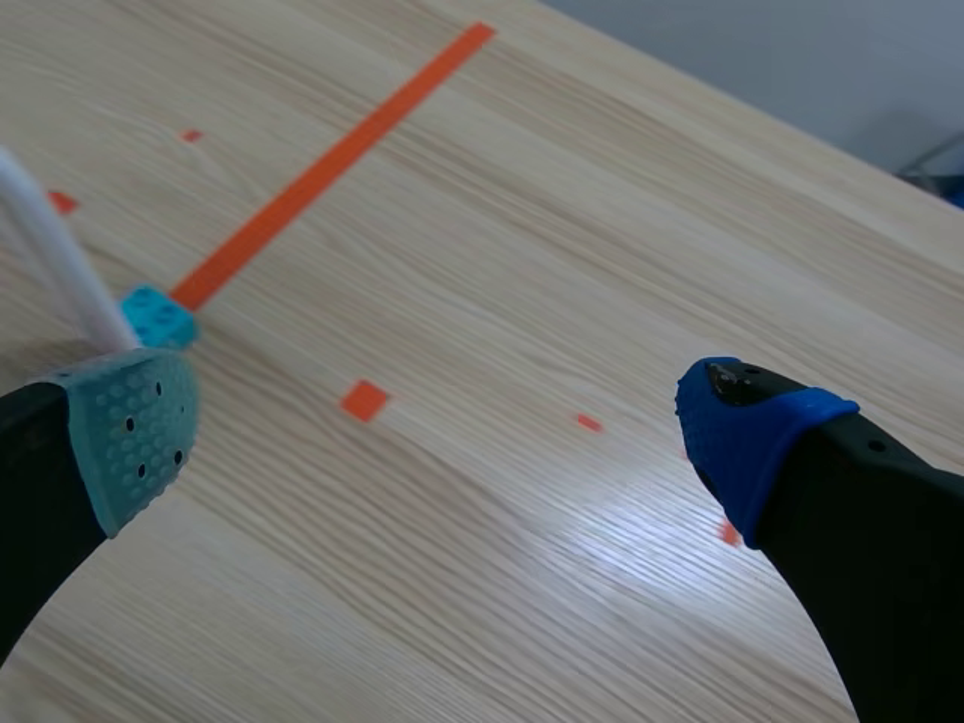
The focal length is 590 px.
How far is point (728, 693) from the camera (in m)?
0.27
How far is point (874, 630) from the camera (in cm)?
7.2
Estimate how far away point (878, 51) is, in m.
1.00
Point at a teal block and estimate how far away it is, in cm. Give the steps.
Location: (161, 323)
Opposite edges: (125, 299), (190, 344)
Apparent size = sqrt((190 - 125)^2 + (344 - 299)^2) = 79 px
Physical size: about 4.3 cm
Distance = focal length * physical size / apparent size = 590 * 4.3 / 79 = 32.1 cm
